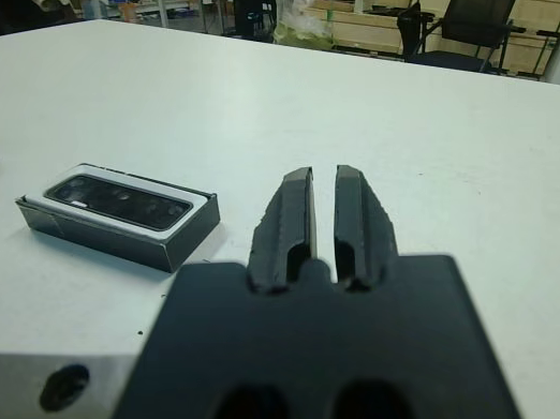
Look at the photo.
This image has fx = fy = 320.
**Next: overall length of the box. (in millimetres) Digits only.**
106

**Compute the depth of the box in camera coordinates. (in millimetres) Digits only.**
169

